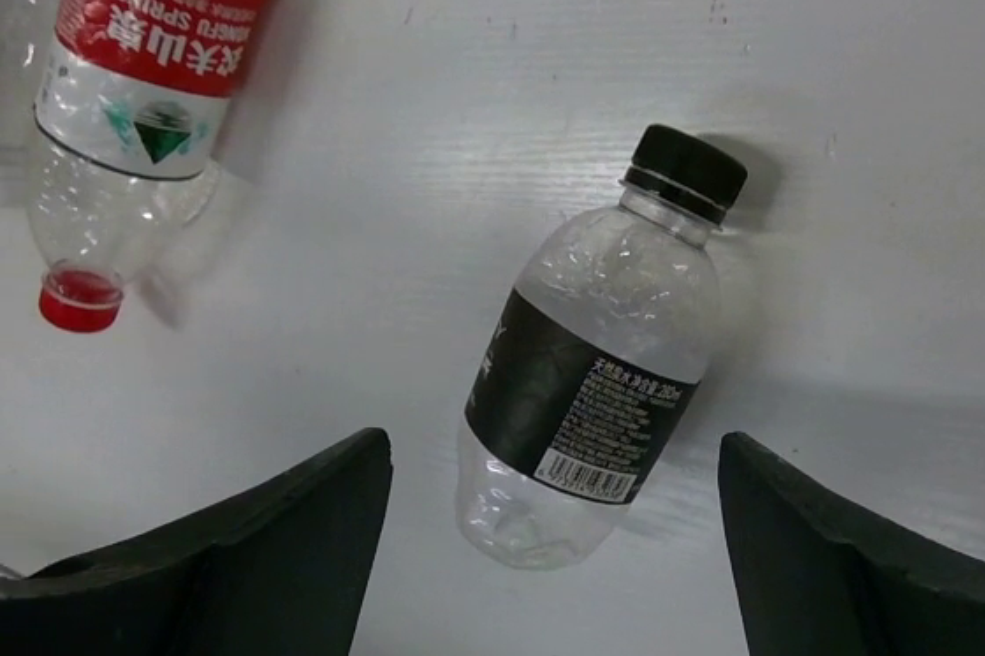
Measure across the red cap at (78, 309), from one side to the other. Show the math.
True size ≈ 3.1 cm
Edge pixels: (75, 332), (86, 269)
Apparent size = √((86 - 75)² + (332 - 269)²) = 64 px
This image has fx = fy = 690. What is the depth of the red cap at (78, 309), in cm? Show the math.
Distance = focal length · true size / apparent size = 690 · 3.1 / 64 = 33.4 cm
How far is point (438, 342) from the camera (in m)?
0.279
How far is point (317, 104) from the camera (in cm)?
28.5
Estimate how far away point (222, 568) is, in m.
0.081
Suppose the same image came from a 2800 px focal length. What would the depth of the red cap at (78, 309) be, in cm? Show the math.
Distance = focal length · true size / apparent size = 2800 · 3.1 / 64 = 135.6 cm
